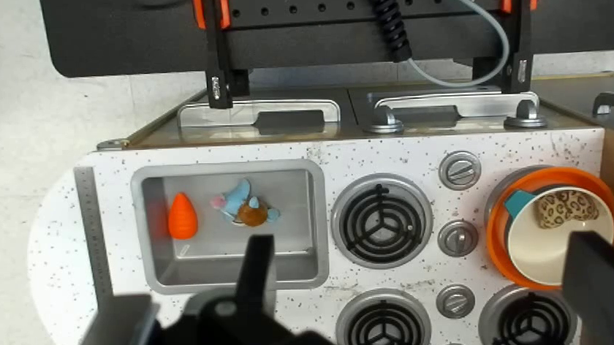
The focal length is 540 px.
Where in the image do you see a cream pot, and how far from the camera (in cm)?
(540, 256), 65.9 cm

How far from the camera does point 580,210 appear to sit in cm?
63.1

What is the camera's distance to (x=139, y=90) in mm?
1326

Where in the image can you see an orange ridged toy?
[180,217]

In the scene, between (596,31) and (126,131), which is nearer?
(596,31)

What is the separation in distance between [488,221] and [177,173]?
417 millimetres

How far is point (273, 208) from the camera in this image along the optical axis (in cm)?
81.3

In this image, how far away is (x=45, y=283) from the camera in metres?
0.795

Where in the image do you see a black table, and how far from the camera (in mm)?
(119, 22), 556 mm

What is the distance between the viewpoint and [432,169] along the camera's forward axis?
0.704 metres

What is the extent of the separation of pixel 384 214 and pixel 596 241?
582 mm

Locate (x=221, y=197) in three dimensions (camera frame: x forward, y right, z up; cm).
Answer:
(81.3, -12.9, -3.8)

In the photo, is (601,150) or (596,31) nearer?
(596,31)

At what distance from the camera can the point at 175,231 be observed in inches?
32.41

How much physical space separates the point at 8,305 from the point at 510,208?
1.382 m

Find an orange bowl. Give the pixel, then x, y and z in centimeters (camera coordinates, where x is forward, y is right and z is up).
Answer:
[496, 242], at (65.2, 23.5, -8.7)

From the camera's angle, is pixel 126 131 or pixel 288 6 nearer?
pixel 288 6

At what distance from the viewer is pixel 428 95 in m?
0.829

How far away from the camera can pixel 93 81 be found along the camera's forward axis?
1.324m

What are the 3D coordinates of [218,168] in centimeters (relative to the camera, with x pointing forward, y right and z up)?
(73.1, -11.8, 0.5)

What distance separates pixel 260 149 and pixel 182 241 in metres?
0.227

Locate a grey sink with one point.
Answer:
(236, 248)
